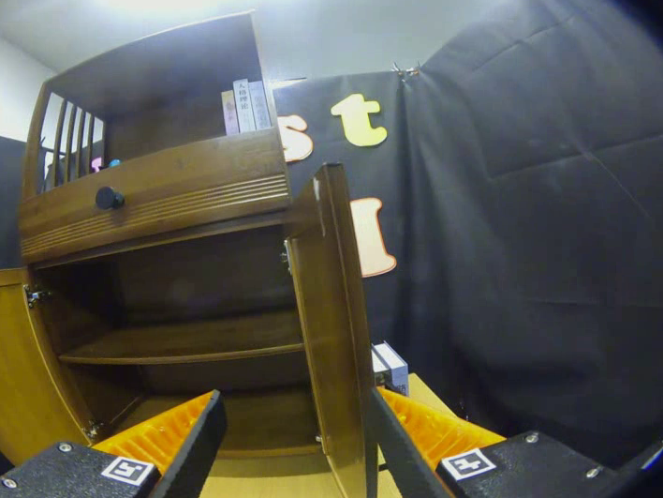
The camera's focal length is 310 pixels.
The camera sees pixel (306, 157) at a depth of 45.0 inches.
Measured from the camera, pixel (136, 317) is 26.4 inches away.
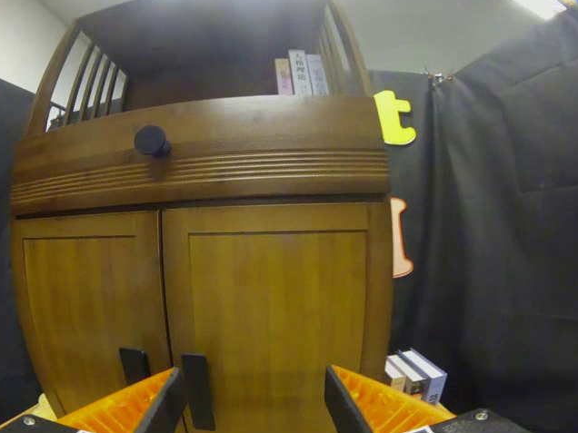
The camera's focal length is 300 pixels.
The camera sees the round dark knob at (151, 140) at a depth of 11.8 inches.
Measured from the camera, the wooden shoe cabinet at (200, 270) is 12.5 inches away.
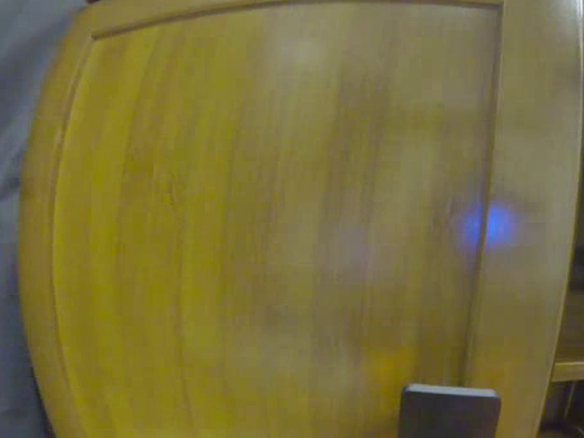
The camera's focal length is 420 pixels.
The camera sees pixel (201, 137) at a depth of 6.4 inches.
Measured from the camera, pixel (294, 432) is 6.4 inches away.
